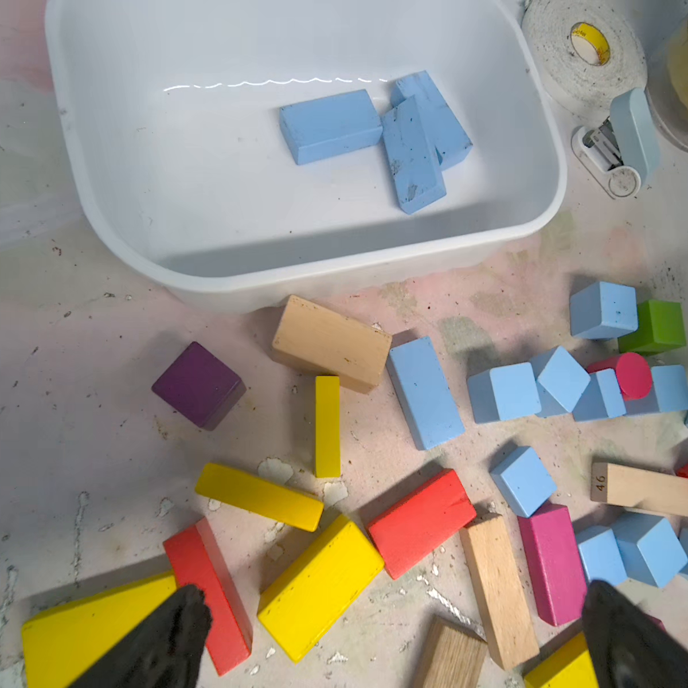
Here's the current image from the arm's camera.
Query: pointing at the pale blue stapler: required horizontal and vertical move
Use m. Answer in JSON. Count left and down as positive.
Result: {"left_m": -0.174, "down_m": -0.099}
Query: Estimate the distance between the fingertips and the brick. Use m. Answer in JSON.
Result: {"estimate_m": 0.140}
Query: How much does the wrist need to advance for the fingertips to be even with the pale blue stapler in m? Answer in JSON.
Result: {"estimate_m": 0.269}
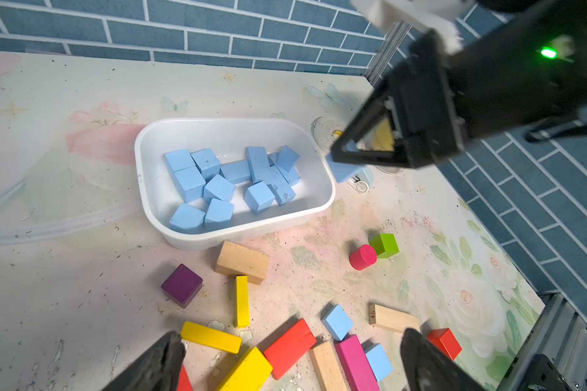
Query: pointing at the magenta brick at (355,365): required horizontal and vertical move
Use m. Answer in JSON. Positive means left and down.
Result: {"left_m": -0.077, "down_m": 0.191}
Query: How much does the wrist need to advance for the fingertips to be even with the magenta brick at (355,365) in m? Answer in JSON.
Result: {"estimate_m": 0.095}
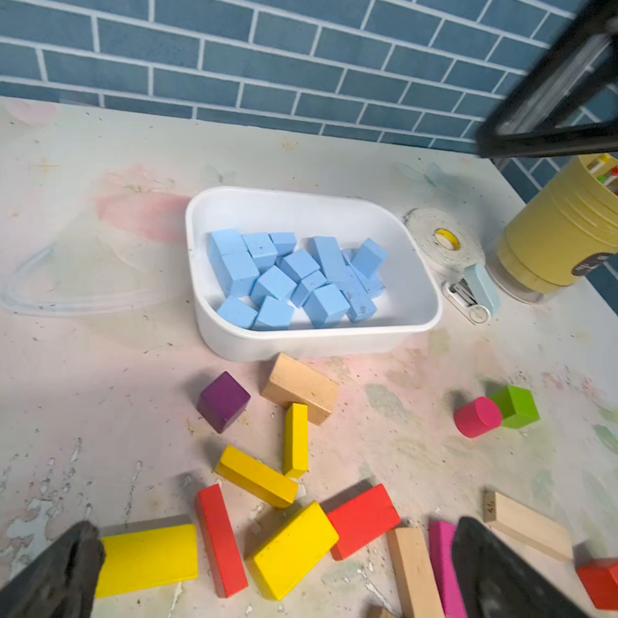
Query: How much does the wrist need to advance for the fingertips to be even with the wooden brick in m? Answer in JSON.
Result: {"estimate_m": 0.183}
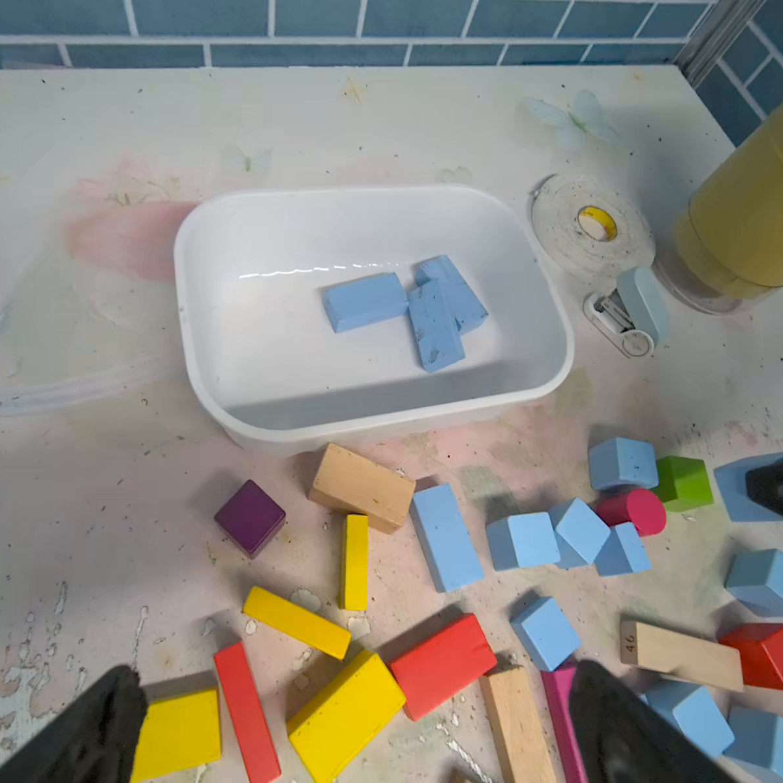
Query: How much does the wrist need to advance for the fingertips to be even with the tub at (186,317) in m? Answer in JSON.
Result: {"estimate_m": 0.181}
